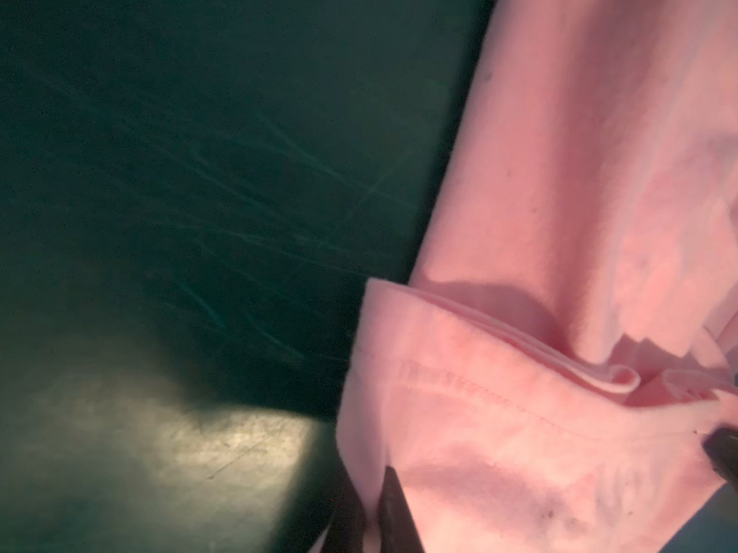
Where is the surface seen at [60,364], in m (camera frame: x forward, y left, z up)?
(0.075, 0.074, -0.020)

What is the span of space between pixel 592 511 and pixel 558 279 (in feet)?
0.409

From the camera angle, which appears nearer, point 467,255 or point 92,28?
point 92,28

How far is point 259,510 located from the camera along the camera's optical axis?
10.6cm

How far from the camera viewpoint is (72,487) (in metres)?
0.084

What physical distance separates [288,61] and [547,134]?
0.079 metres

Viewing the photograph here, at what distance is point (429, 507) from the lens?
0.118 metres

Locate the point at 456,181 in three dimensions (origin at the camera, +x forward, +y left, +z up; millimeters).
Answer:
(96, -27, 27)

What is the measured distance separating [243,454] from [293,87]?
0.100 m

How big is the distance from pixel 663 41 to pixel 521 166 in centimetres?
5.3

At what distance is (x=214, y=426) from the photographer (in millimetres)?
92

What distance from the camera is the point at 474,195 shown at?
0.098 m

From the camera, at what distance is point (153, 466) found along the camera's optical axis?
89 millimetres

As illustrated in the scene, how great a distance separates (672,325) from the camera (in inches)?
5.63

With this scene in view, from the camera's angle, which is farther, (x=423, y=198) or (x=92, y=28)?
(x=423, y=198)

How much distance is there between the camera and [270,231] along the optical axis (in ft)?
0.270
